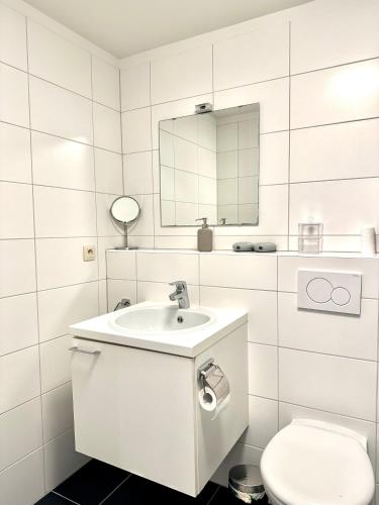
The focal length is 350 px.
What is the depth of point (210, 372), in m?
1.23
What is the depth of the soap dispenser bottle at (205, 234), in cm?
180.0
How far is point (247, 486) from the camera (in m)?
1.54
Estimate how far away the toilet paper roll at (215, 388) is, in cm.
122.0
